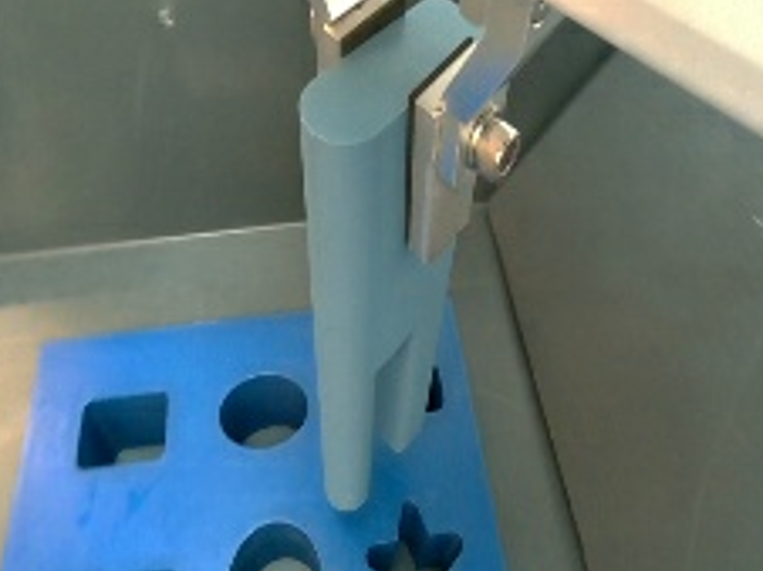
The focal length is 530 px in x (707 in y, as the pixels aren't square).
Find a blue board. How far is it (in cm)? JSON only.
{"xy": [99, 549], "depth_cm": 24.4}
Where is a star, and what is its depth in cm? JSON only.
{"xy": [420, 562], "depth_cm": 28.5}
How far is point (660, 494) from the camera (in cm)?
27.5
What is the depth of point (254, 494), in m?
0.259
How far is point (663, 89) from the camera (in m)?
0.326
